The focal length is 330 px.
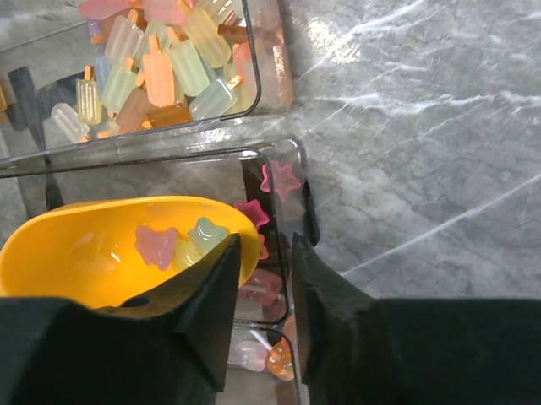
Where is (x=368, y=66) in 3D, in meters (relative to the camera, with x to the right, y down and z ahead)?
(0.045, -0.066, 0.162)

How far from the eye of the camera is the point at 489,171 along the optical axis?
159 mm

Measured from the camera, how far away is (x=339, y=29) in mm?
162

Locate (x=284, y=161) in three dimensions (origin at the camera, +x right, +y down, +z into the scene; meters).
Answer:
(0.004, -0.020, 0.172)

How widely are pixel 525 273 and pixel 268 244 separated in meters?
0.134

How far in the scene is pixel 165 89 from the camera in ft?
0.586

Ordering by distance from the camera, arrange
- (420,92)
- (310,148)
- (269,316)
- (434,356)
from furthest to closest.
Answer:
1. (269,316)
2. (310,148)
3. (420,92)
4. (434,356)

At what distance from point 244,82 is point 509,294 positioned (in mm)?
174

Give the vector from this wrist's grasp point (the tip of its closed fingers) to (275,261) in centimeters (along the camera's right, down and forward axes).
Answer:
(0.5, 1.8, 5.0)

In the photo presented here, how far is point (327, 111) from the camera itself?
0.568 ft

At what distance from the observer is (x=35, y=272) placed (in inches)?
6.16

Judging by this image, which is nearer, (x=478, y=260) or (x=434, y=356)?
(x=434, y=356)

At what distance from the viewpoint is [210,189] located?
0.670 ft

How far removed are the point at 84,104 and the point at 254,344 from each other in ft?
0.637

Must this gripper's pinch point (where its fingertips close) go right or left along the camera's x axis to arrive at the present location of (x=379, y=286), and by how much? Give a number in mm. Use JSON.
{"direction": "right", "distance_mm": 64}

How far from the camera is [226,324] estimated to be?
4.22 inches

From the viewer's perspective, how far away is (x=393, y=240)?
0.181 metres

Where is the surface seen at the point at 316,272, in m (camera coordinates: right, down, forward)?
(0.011, 0.021, 0.097)

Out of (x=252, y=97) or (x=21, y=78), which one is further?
(x=21, y=78)

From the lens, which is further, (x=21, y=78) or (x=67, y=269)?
(x=21, y=78)

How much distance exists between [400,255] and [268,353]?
108mm

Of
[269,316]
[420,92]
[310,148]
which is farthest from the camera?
[269,316]

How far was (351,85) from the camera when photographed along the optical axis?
16.7 centimetres

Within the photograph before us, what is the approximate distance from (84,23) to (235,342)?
22.7cm

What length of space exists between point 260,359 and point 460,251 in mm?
144

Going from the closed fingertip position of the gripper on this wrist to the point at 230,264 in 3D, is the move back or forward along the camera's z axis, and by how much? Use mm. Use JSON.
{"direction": "back", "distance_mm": 35}

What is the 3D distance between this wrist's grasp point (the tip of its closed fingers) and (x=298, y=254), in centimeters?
3.6
